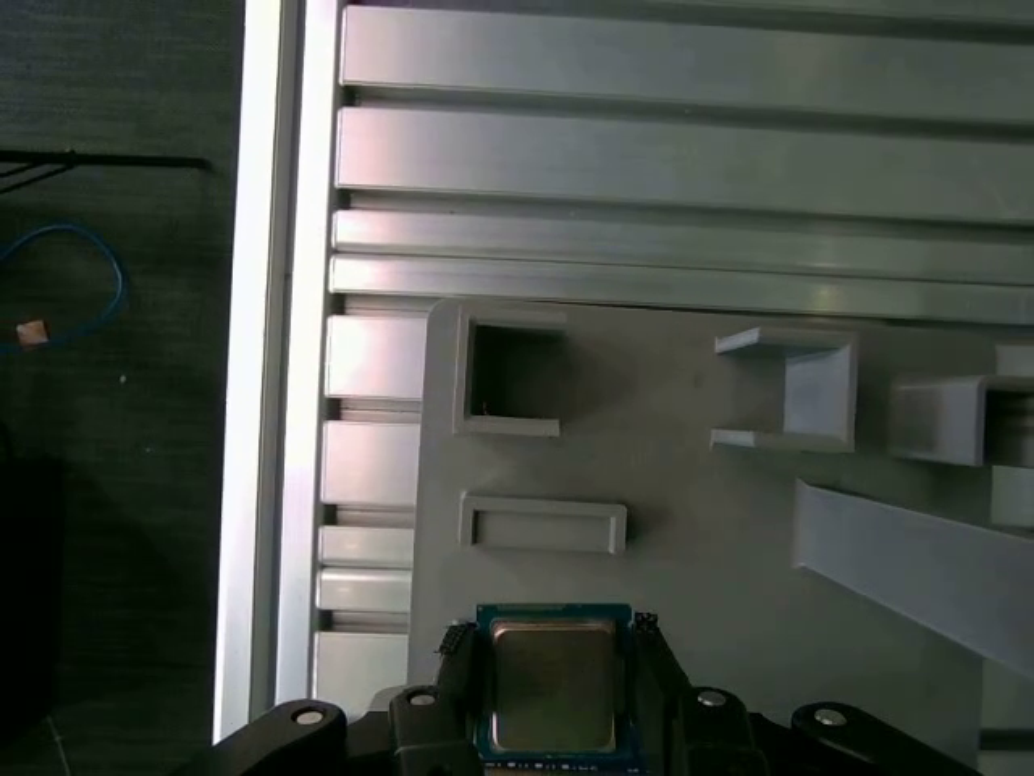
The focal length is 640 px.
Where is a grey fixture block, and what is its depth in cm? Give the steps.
Pixel: (819, 379)
Endpoints: (782, 448), (787, 329)
Apparent span = sqrt((787 - 782)^2 + (448 - 329)^2) = 119 px
True span ≈ 3.8 cm
Depth = focal length * true span / apparent span = 640 * 3.8 / 119 = 20.4 cm
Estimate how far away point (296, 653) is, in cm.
24.0
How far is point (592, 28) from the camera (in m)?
0.24
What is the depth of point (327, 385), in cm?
24.1
